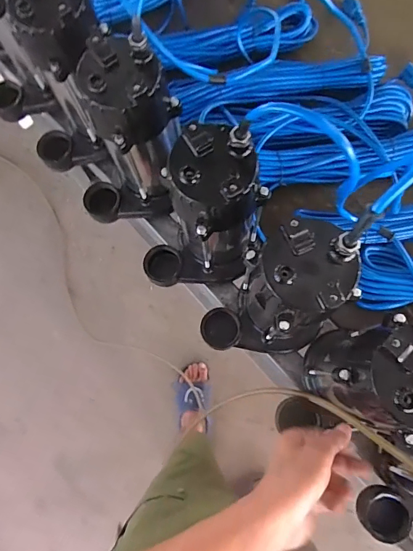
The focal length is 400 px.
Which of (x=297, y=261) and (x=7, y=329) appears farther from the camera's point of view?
(x=7, y=329)

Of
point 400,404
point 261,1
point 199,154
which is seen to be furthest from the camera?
point 261,1

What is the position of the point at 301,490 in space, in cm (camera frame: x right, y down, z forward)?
(8.3, 18.9, 34.8)

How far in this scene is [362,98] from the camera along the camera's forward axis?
60.4 cm

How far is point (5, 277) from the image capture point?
4.669 feet

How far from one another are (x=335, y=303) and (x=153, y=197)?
34.5 cm

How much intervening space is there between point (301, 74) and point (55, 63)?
0.363 m

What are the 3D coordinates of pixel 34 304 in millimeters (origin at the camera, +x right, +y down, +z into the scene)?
(-629, 107, 1452)

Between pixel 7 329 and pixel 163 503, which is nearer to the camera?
pixel 163 503

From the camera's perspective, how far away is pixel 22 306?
1.442 m

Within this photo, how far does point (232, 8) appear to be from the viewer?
2.348ft

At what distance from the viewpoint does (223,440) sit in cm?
122.1

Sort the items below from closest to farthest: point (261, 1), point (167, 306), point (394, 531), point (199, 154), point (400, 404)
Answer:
point (400, 404)
point (199, 154)
point (394, 531)
point (261, 1)
point (167, 306)

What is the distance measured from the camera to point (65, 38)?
1.466ft

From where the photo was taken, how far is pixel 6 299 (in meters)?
1.420

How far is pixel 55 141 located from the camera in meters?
0.610

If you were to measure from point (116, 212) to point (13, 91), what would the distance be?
28.3 centimetres

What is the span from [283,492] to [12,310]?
52.43 inches

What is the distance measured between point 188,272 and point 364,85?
0.393 m

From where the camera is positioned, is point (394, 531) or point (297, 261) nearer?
point (297, 261)

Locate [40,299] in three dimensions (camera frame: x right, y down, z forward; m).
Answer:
(-0.606, 0.087, 1.456)

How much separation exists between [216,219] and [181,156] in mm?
70

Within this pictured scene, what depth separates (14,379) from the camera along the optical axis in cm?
149.2
